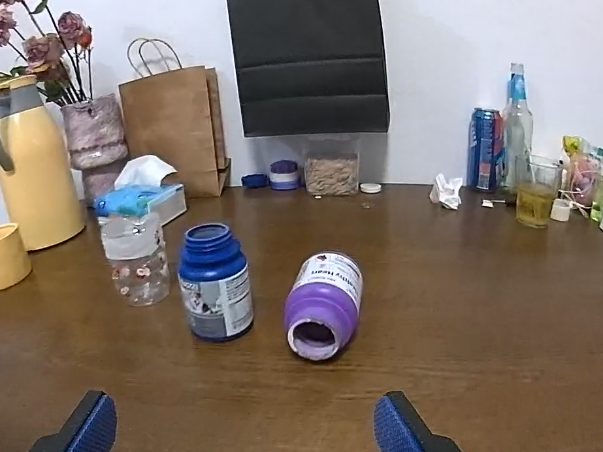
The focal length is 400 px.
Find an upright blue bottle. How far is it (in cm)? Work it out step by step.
Location: (216, 282)
Edge pixels: (180, 287), (249, 277)
Size in the image = √((249 - 180)² + (287 - 277)²) = 70 px
Physical size ≈ 6.2 cm
Distance from the camera = focal length · physical size / size in the image = 400 · 6.2 / 70 = 35.4 cm
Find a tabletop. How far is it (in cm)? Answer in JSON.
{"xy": [481, 313], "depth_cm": 36.3}
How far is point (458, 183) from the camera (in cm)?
62.2
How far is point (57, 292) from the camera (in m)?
0.502
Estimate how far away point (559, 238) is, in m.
0.492
